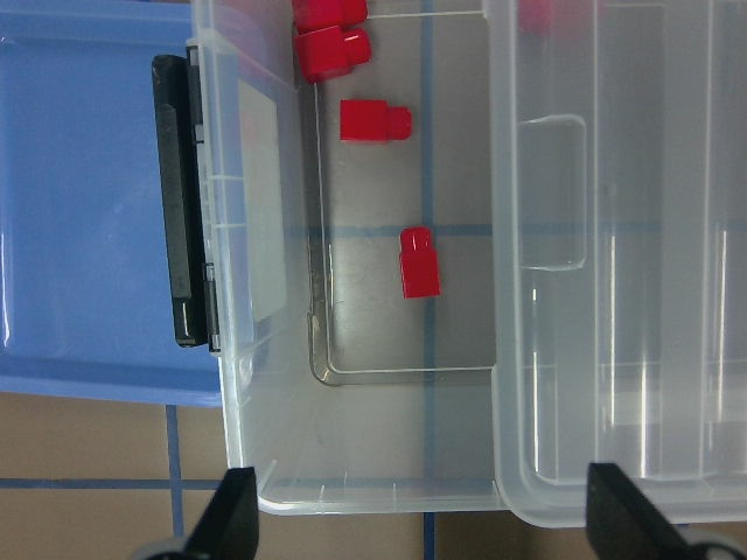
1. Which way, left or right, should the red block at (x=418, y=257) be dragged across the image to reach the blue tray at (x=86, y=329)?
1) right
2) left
2) left
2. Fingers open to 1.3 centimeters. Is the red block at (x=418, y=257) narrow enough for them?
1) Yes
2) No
2) No
